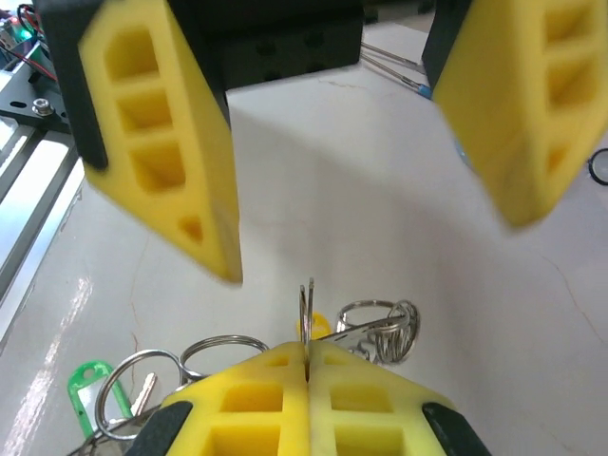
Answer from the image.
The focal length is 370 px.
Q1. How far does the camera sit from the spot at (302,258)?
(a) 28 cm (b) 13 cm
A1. (a) 28 cm

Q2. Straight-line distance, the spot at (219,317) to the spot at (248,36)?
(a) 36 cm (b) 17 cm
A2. (b) 17 cm

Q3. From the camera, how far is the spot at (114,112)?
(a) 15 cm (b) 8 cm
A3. (b) 8 cm

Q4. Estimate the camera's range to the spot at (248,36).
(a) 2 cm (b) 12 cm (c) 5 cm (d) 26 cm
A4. (b) 12 cm

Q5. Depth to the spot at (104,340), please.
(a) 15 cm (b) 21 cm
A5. (b) 21 cm

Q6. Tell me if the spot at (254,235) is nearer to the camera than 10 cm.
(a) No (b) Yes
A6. (a) No

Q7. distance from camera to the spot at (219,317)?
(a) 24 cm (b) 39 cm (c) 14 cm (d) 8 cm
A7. (a) 24 cm

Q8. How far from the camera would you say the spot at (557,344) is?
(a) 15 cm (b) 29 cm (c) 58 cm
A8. (b) 29 cm

